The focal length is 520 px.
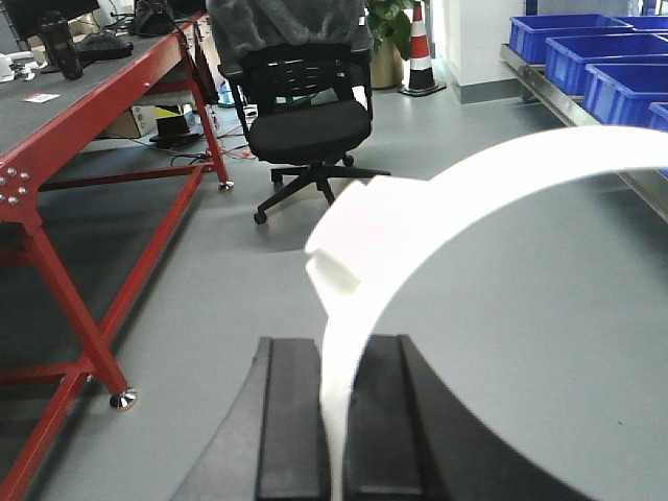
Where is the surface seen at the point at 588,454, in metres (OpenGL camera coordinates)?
(0.597, -0.512, -1.183)

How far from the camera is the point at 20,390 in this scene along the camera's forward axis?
161.6 cm

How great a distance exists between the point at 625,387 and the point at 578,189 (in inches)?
39.48

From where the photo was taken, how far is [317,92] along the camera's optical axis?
2.31m

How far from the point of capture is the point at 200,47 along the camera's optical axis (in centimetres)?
237.0

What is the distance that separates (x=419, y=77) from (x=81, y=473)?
283.0 centimetres

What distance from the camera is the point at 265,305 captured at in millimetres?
1808

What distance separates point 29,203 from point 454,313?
47.60 inches

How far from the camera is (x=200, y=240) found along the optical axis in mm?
2249

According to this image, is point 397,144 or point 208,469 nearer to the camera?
point 208,469

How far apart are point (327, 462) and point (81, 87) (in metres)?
1.79

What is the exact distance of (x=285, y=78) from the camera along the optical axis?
7.413 feet

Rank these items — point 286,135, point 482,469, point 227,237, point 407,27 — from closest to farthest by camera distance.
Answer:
point 482,469 < point 286,135 < point 227,237 < point 407,27

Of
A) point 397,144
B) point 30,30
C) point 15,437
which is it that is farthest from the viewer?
point 397,144

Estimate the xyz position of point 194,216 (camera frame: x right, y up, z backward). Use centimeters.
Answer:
(-64.5, 8.0, -245.1)

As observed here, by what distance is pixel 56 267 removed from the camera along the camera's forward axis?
124.9cm

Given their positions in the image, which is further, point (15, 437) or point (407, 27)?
point (407, 27)

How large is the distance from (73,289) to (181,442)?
0.50m

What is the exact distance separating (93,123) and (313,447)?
1583 millimetres

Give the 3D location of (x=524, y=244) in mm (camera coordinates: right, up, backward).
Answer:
(705, -41, -1857)

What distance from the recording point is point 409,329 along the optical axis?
1.60m

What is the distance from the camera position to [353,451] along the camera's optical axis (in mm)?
79

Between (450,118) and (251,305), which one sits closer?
(251,305)
